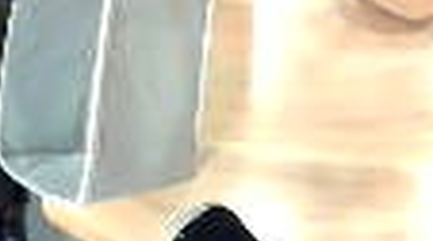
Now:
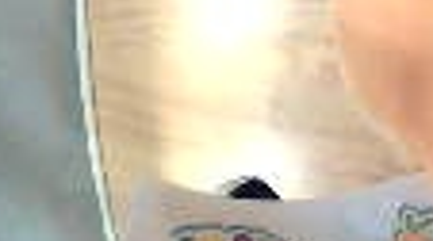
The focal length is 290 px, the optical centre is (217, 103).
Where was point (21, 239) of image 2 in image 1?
[170, 61]
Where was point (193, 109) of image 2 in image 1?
[273, 11]
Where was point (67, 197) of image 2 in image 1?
[192, 57]
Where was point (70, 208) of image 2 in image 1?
[191, 65]
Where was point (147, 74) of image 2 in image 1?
[250, 1]
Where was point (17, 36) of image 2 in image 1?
out of view
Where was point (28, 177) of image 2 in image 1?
[183, 33]
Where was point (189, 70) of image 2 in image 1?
out of view
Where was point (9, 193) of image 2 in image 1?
[175, 33]
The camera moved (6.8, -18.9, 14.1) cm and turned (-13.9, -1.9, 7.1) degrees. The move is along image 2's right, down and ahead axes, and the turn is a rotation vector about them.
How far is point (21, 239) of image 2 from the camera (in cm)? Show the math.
Match in image 1: (170, 61)
Lens distortion: too large to triangulate
Estimated depth ~ 14.1 cm
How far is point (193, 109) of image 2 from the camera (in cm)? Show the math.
Match in image 1: (273, 11)
Lens distortion: small
Without the rotation = (273, 11) rotated by (13.9, 1.9, -7.1) degrees = (272, -84)
Parallax in y = -84 - 109 = -193 px
Pixels from centre = -84 - 103 = -187 px
Depth = (focal length * move down - pixels from centre * move ahead) / parallax = (290 * (-18.9) - (-187) * 14.1) / (-193) = (-5481 - (-2636.7)) / (-193) = -2844.3 / (-193) = 14.7 cm
